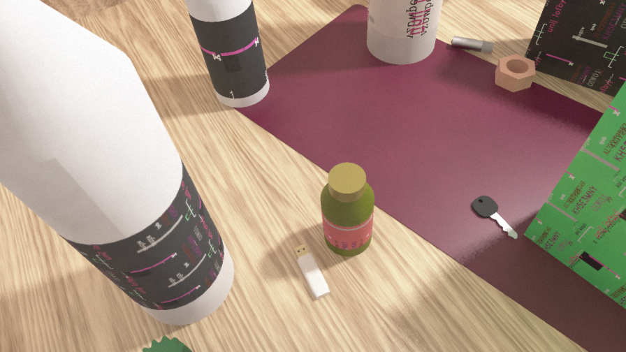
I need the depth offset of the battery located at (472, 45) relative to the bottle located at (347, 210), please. approx. 0.199 m
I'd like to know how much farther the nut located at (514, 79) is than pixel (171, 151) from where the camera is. approx. 0.233 m
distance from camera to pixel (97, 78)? approx. 0.205 m
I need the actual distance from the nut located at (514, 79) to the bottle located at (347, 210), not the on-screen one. approx. 0.286 m
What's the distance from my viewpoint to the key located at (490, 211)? approx. 0.425 m
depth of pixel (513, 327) approx. 0.366 m
